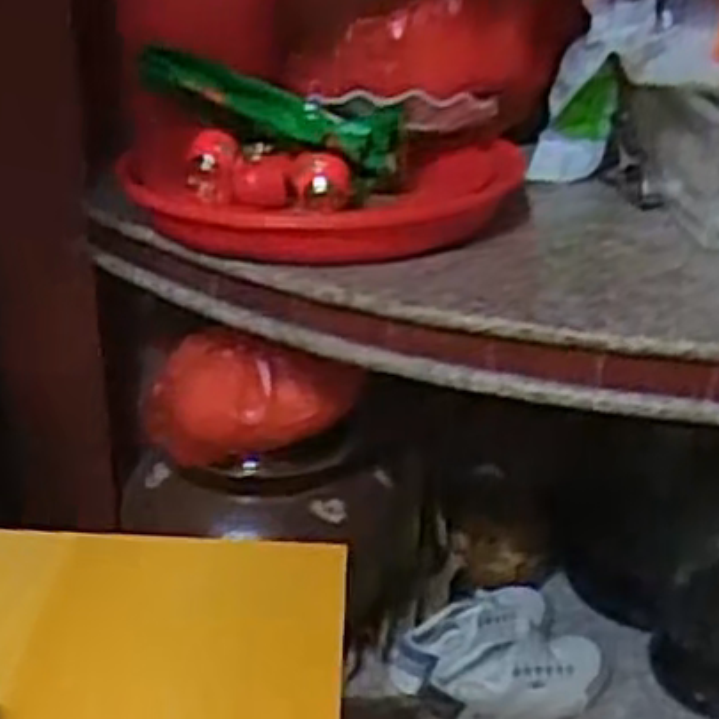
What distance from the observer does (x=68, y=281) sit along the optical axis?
1.14 m

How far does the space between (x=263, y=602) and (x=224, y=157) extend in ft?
1.60

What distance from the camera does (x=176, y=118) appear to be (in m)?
1.10

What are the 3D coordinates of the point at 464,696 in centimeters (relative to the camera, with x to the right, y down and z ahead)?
(10.8, 34.6, 117.8)

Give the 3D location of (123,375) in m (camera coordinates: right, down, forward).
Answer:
(-0.242, 0.015, 1.172)

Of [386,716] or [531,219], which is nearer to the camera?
[531,219]

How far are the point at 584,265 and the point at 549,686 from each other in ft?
1.58

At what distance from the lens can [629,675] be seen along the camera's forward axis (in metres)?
1.30

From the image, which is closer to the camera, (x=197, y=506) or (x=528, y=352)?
(x=528, y=352)

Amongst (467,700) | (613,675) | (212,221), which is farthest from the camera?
(613,675)

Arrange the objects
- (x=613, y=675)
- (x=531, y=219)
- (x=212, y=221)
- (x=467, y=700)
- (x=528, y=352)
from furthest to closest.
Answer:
(x=613, y=675), (x=467, y=700), (x=531, y=219), (x=212, y=221), (x=528, y=352)

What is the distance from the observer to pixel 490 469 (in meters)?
1.30

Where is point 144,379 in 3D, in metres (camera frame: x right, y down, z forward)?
(-0.219, 0.019, 1.168)

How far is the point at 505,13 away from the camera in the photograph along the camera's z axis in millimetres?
1135

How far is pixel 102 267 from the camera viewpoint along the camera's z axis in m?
1.12

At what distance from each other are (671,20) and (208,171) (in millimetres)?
391

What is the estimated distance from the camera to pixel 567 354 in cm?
84.8

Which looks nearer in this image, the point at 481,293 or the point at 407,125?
the point at 481,293

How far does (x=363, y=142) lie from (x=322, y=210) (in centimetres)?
8.7

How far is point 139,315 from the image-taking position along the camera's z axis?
1.15 meters

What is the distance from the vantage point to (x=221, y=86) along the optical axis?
107.4cm

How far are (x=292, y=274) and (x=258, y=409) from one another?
0.664ft

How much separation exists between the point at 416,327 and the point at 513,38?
0.41m
